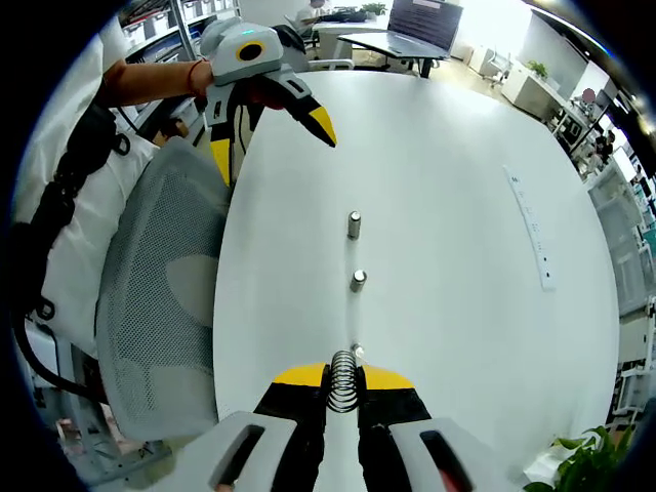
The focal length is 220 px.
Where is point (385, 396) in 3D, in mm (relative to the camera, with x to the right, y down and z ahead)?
(20, 56, 77)

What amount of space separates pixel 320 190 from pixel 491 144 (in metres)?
0.469

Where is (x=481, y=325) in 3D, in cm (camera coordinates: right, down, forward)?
(21.4, 9.4, 26.5)

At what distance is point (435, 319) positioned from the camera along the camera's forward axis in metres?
0.271

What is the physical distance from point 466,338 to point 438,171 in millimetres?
296

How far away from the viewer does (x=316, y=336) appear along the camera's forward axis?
10.49 inches

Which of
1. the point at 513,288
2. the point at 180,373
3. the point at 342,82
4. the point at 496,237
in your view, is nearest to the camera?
the point at 180,373

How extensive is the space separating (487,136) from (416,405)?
0.633 m

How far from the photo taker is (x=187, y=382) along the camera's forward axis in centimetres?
21.4

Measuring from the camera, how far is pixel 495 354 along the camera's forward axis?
0.816 ft

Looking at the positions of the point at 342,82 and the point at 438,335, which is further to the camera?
the point at 342,82

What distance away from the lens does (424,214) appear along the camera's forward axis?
1.057 ft

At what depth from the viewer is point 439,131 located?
39.7cm

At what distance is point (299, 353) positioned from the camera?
260 mm

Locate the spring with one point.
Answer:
(344,384)

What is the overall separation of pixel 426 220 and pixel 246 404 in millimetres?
382

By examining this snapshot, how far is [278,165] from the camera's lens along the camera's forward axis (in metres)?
0.358
